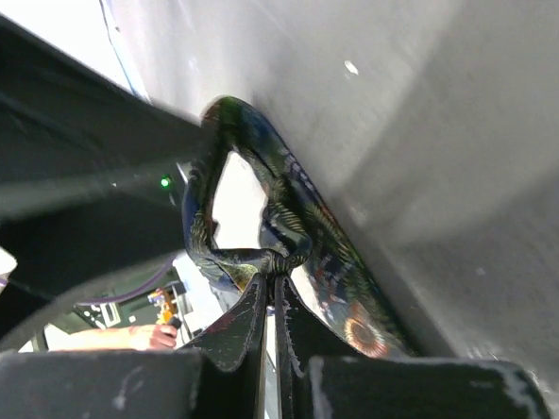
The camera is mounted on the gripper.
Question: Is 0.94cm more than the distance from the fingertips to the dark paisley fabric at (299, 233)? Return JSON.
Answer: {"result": false}

